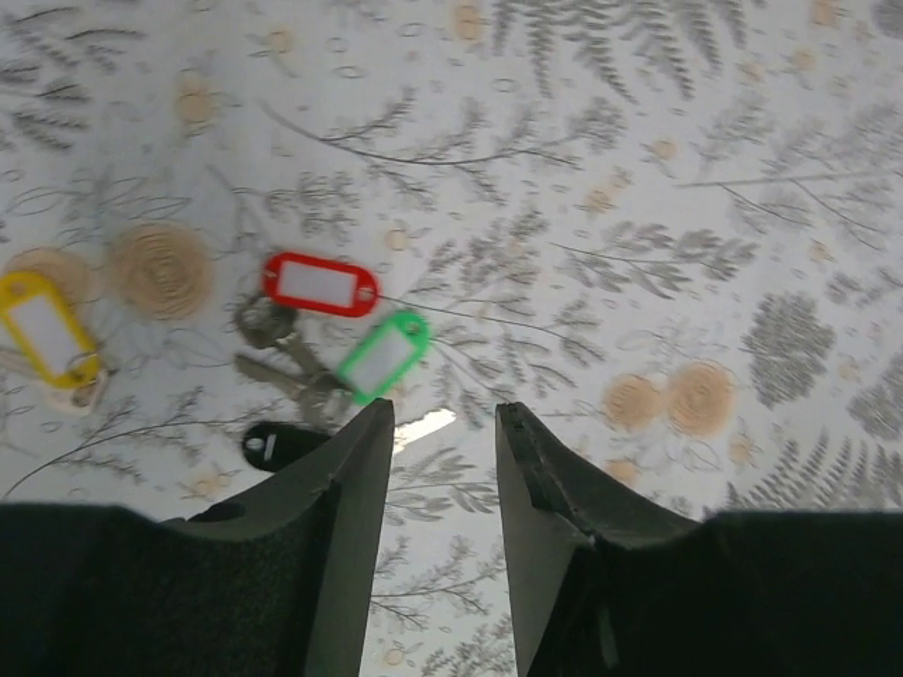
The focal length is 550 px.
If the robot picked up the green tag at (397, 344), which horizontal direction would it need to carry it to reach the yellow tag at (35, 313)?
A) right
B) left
B
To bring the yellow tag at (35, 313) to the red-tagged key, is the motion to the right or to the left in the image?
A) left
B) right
B
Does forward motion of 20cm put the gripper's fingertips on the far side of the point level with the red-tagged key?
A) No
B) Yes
B
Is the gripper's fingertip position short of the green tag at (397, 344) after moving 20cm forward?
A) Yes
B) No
B
